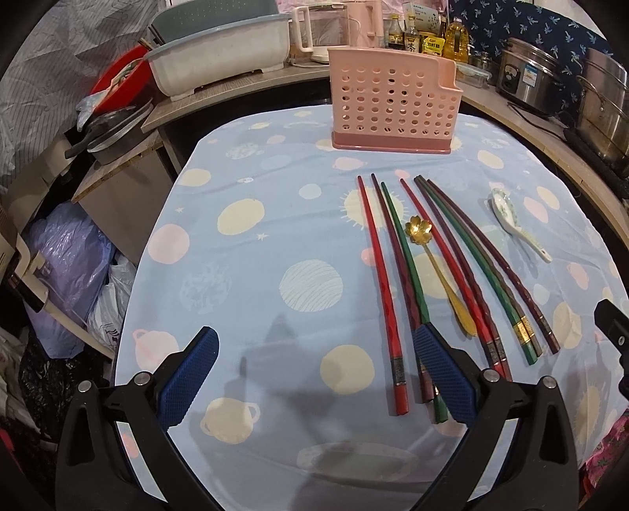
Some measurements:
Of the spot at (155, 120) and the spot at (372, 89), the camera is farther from the spot at (155, 120).
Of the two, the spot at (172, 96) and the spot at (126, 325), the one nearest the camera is the spot at (126, 325).
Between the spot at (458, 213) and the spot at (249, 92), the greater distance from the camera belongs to the spot at (249, 92).
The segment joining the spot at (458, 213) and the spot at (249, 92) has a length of 51.4 centimetres.
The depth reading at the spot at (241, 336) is 16.4 centimetres.
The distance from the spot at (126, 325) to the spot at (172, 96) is 63.4 centimetres.
